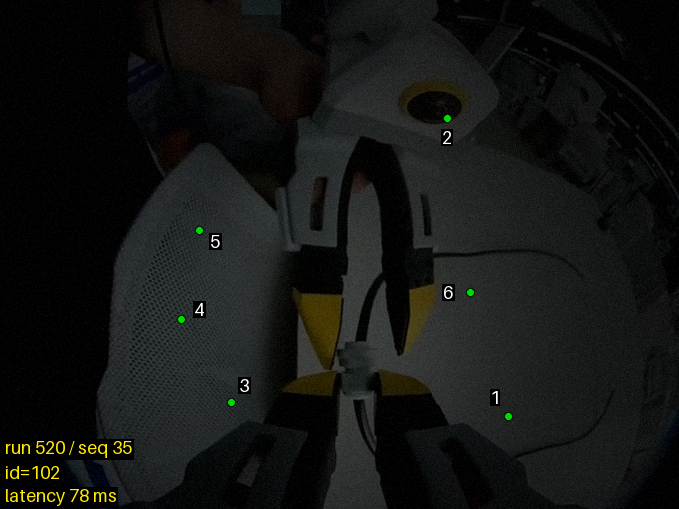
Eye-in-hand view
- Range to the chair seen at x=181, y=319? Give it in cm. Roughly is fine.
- 15 centimeters
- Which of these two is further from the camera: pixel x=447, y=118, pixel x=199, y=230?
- Pixel x=199, y=230
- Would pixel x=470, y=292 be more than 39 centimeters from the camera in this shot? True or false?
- False
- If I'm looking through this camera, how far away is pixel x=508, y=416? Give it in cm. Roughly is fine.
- 19 centimeters
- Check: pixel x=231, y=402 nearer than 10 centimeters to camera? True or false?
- False
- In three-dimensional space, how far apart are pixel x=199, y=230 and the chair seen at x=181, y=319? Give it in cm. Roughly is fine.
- 9 centimeters
